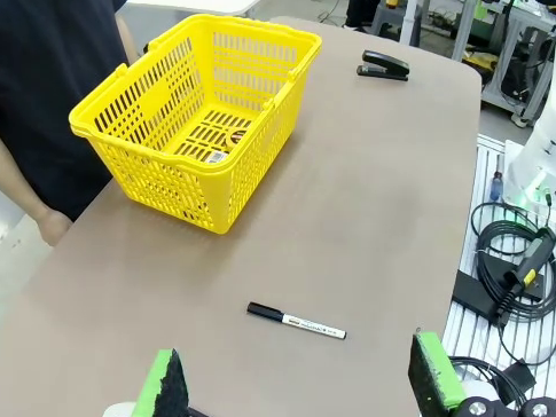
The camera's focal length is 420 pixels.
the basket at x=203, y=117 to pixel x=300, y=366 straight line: 50.9 centimetres
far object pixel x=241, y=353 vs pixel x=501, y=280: pixel x=501, y=280
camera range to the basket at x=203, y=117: 79.5 centimetres
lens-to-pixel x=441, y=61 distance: 98.4 centimetres
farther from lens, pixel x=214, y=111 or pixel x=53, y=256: pixel x=214, y=111
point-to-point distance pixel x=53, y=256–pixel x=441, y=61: 99.2 centimetres
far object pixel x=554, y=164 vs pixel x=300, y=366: pixel x=554, y=164
